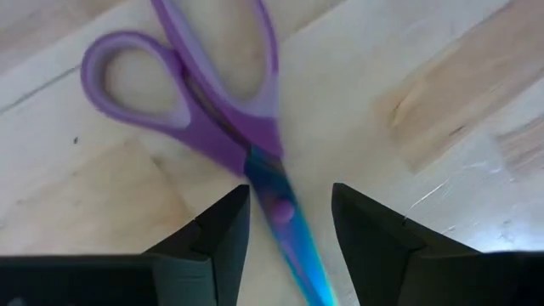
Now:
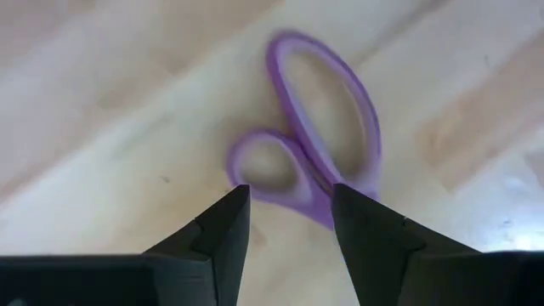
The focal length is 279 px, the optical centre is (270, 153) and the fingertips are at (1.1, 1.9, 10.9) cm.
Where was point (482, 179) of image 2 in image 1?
[448, 161]
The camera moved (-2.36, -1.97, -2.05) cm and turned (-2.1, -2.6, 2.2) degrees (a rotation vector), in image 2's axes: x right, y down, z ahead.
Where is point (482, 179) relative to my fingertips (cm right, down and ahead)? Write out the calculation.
Same point in image 1: (448, 161)
Lens distortion: small
Without the rotation = (448, 161) rotated by (2.1, 2.6, -2.2) degrees = (466, 144)
Parallax in y = 144 − 179 = -35 px
Pixels from centre = 144 − 153 = -9 px
Depth = (focal length × move down − pixels from centre × move ahead) / parallax = (279 × (-1.97) − (-9) × (-2.05)) / (-35) = (-549.63 − 18.45) / (-35) = -568.08 / (-35) = 16.2 cm
Right of the camera ≈ 12.5 cm
Down from the camera ≈ 1.5 cm
Offset = (right, down, depth) − fingertips = (12.5, 1.5, 16.2) − (1.1, 1.9, 10.9) = (11.4, -0.4, 5.3) cm
Between the fingers? no
